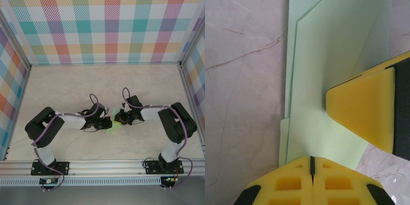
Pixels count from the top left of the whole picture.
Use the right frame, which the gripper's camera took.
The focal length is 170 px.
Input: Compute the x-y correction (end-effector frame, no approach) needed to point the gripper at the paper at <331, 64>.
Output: Just 11 millimeters right and 50 millimeters up.
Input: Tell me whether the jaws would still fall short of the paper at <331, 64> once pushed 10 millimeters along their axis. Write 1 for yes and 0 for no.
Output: 1
